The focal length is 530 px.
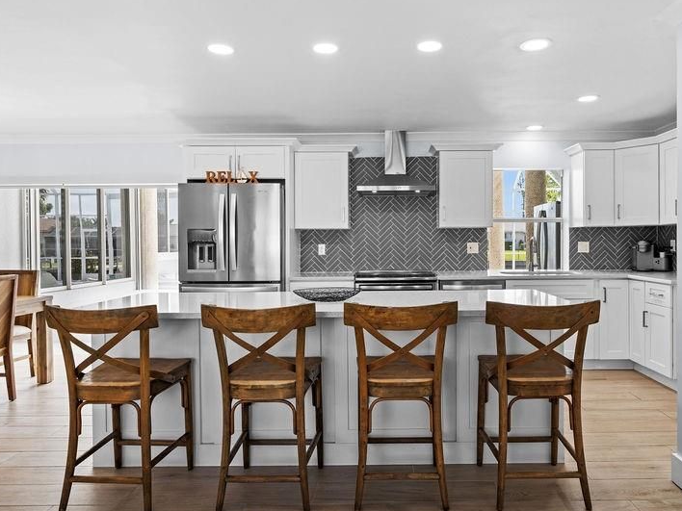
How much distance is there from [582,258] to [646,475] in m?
3.24

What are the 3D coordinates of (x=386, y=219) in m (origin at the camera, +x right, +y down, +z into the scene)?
(0.51, -0.39, 5.69)

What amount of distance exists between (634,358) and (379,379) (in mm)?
3491

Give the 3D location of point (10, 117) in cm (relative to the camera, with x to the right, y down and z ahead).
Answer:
(-306, -129, 515)

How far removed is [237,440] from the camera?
9.59 feet

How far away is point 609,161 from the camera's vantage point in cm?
503

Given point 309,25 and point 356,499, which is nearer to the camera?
point 356,499

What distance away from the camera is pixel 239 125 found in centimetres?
532

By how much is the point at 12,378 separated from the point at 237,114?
2.85 metres

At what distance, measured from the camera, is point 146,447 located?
246 cm

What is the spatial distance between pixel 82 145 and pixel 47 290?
2443 mm

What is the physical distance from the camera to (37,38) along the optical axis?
312 centimetres

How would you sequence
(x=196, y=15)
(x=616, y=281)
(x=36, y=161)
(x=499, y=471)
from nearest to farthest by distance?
1. (x=499, y=471)
2. (x=196, y=15)
3. (x=616, y=281)
4. (x=36, y=161)

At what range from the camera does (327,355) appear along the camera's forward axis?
2.93 meters

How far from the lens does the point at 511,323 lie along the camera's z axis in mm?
2311

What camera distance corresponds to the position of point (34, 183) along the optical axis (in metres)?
6.05

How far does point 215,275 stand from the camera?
5088mm

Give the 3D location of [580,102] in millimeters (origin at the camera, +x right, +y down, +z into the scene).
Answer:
(2056, -1315, 4325)

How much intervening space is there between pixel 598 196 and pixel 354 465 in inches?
148

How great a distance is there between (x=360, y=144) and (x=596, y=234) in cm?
274

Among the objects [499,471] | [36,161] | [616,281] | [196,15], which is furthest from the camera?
[36,161]

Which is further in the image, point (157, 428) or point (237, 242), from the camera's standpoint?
point (237, 242)
